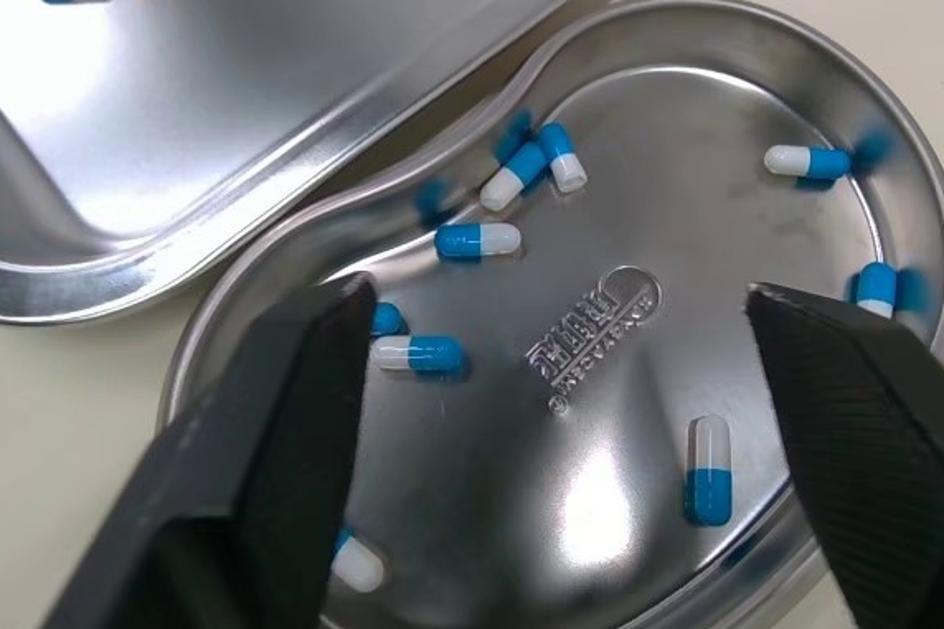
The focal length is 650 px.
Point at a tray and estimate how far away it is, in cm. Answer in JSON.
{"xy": [519, 497], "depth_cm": 13.9}
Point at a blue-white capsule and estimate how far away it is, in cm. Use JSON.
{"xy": [789, 160], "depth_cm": 16.4}
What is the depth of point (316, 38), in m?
0.192
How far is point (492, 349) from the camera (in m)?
0.152
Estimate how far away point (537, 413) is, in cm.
14.6
